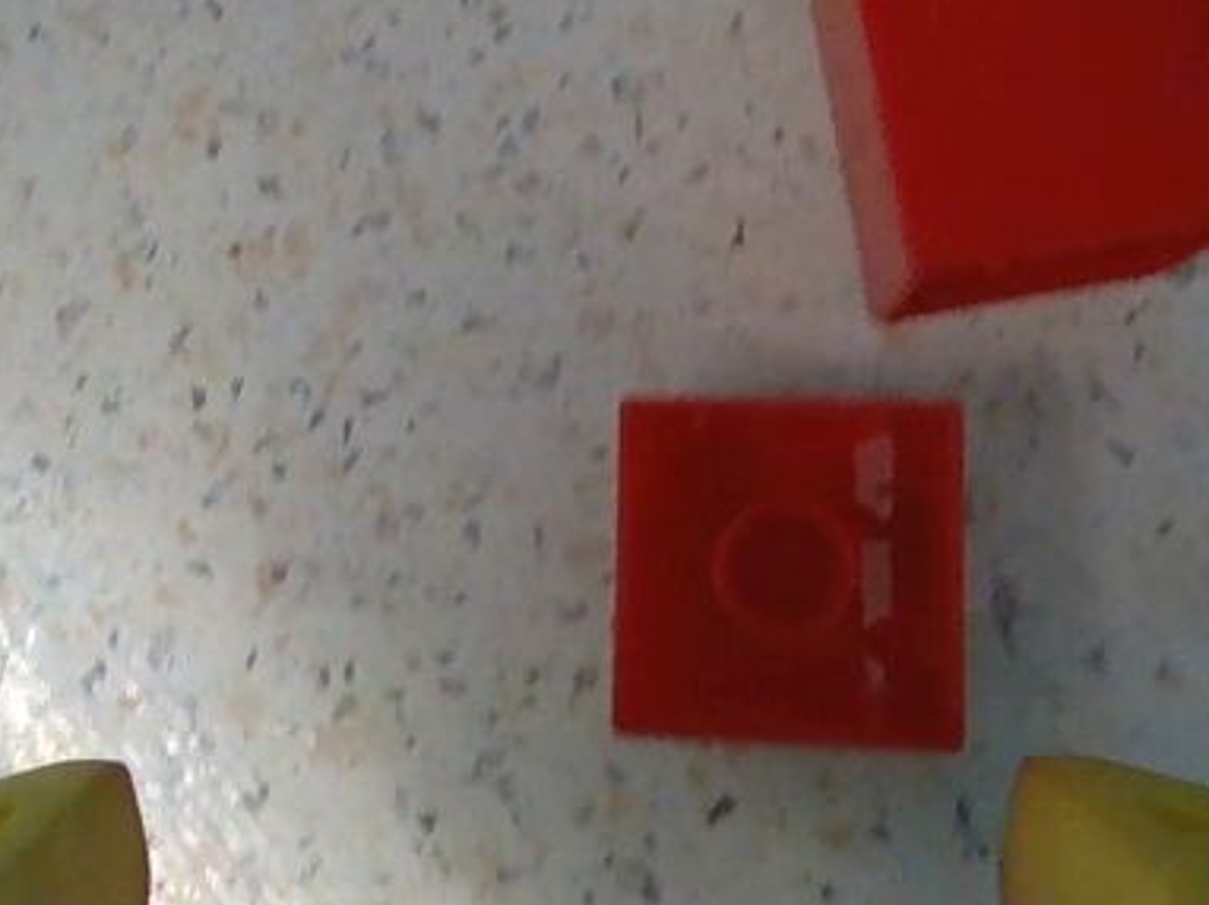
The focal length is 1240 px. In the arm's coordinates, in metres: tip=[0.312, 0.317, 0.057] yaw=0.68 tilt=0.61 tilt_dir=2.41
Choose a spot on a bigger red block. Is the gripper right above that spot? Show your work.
Bigger red block: at (1046, 52)
Going straight down, the gripper lands at: (615, 731)
Offset right in the picture: about 0.041 m
Offset up in the picture: about 0.063 m
Picture right, in the arm's axes = (cos(yaw), sin(yaw)) = (cos(0.68), sin(0.68)) = (0.778, 0.629)
Picture up, in the arm's axes = (-sin(yaw), cos(yaw)) = (-0.629, 0.778)
Move = offset right * picture right + offset up * picture up = 0.041 * (0.778, 0.629) + 0.063 * (-0.629, 0.778) = (-0.008, 0.075) m
Goal = tip + move = (0.312, 0.317) + (-0.008, 0.075) = (0.304, 0.392) m
Length of the move = sqrt((-0.008)^2 + 0.075^2) = 0.075 m
Lined up (within 0.02 m)? 0.075 >= 0.02, so no
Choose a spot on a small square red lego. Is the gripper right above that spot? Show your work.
Small square red lego: at (789, 567)
Going straight down, the gripper lands at: (615, 731)
Offset right in the picture: about 0.018 m
Offset up in the picture: about 0.019 m
Picture right, in the arm's axes = (cos(yaw), sin(yaw)) = (cos(0.68), sin(0.68)) = (0.778, 0.629)
Picture up, in the arm's axes = (-sin(yaw), cos(yaw)) = (-0.629, 0.778)
Move = offset right * picture right + offset up * picture up = 0.018 * (0.778, 0.629) + 0.019 * (-0.629, 0.778) = (0.002, 0.026) m
Goal = tip + move = (0.312, 0.317) + (0.002, 0.026) = (0.314, 0.343) m
Length of the move = sqrt(0.002^2 + 0.026^2) = 0.026 m
Lined up (within 0.02 m)? 0.026 >= 0.02, so no
